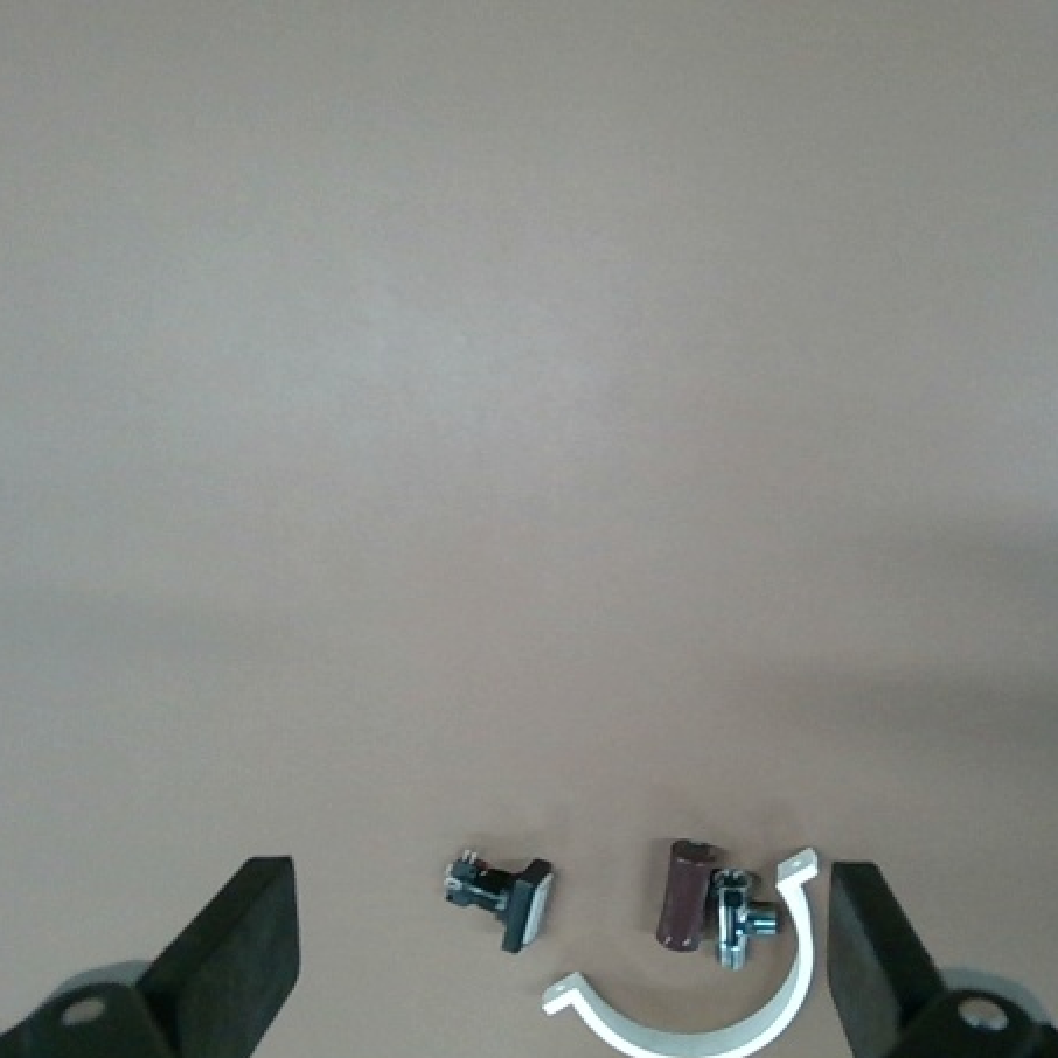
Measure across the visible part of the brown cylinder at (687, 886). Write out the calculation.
Real size ≈ 6.6 cm
Edges: (677, 949), (696, 840)
Size in the image = √((696 - 677)² + (949 - 840)²) = 111 px
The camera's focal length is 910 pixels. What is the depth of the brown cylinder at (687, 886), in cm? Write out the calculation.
Depth = focal length × real size / size in the image = 910 × 6.6 / 111 = 54.1 cm
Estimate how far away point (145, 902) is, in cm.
61.9
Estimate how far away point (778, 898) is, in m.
0.57
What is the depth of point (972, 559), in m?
0.53
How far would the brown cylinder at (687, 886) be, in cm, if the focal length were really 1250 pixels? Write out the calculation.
Depth = focal length × real size / size in the image = 1250 × 6.6 / 111 = 74.3 cm
